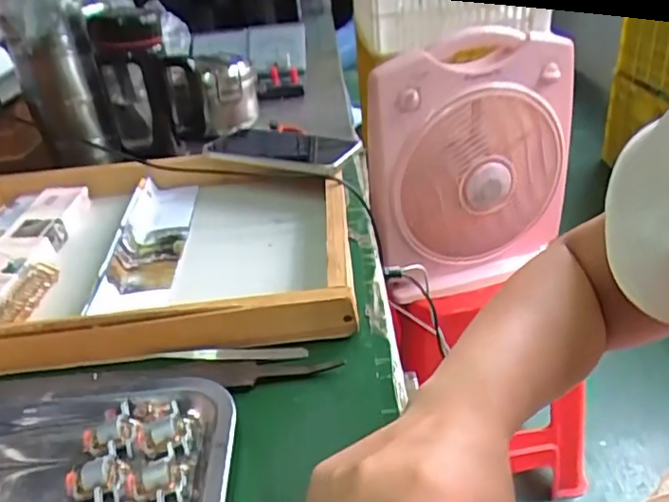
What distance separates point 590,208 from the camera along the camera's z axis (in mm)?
2274

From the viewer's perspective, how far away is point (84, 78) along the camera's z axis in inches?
32.44

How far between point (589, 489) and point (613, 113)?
56.52 inches

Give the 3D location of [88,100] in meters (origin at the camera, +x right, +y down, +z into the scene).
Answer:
(-0.344, -0.210, 0.827)

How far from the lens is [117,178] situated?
26.58 inches

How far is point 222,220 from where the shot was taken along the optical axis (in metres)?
0.582

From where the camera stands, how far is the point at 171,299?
496 millimetres

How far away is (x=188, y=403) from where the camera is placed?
0.382 meters

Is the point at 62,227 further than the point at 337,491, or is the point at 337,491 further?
the point at 62,227

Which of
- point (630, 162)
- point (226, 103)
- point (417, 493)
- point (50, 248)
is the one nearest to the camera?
point (417, 493)

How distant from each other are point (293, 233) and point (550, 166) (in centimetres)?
51.2

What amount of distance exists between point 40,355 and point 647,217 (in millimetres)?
399

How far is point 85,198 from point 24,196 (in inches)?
2.61

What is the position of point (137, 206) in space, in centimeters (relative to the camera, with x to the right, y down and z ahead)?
(-20.7, -4.6, 62.1)

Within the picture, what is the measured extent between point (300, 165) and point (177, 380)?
27.7 cm

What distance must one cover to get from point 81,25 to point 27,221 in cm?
33.0

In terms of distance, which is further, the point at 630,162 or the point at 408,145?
the point at 408,145

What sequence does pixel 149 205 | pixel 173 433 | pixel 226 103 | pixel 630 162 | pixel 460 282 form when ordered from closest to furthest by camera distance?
pixel 630 162
pixel 173 433
pixel 149 205
pixel 226 103
pixel 460 282

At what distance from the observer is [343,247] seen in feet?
1.519

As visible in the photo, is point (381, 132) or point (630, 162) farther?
point (381, 132)

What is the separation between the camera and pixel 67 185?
675 millimetres

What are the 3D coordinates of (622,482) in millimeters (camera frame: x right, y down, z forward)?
(576, 464, 1184)

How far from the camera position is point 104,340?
16.57 inches
